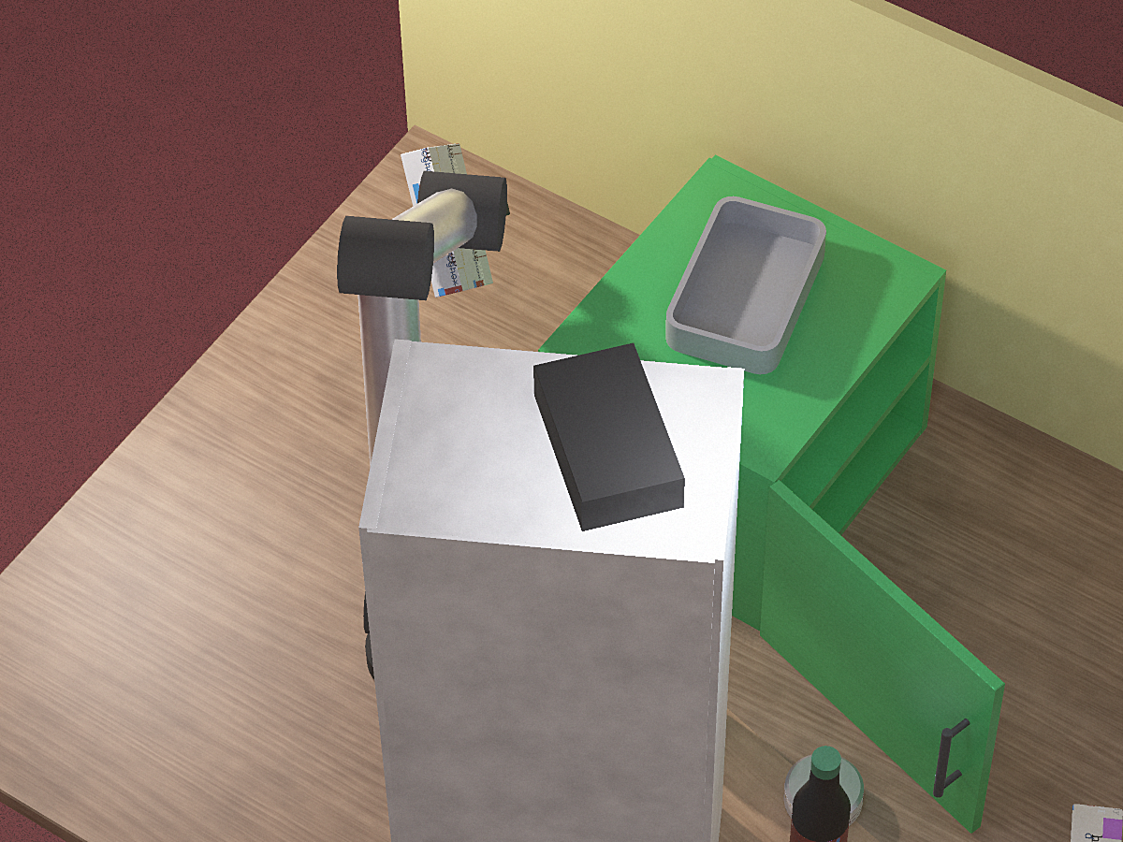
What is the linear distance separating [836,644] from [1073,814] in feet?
1.036

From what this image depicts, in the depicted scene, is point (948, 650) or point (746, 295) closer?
point (948, 650)

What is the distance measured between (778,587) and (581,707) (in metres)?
0.600

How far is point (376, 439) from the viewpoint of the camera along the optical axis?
2953 mm

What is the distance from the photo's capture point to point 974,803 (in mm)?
3531

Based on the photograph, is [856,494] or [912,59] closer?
[912,59]

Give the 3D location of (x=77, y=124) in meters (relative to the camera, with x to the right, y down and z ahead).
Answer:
(-0.757, -0.463, 5.206)

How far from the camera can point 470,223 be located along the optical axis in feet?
11.005

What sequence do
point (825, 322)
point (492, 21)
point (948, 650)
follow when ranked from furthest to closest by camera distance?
point (492, 21)
point (825, 322)
point (948, 650)

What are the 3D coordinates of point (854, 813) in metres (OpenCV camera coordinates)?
(0.315, 0.421, 3.573)

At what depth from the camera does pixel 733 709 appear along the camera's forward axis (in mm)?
3681

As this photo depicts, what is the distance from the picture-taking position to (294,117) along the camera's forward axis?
5210 millimetres

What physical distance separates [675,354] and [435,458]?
2.391 feet

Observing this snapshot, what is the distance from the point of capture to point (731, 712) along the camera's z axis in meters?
3.678

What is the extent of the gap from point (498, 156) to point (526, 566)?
1.337m

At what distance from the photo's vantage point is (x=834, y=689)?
3.657 m

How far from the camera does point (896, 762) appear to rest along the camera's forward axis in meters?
3.629
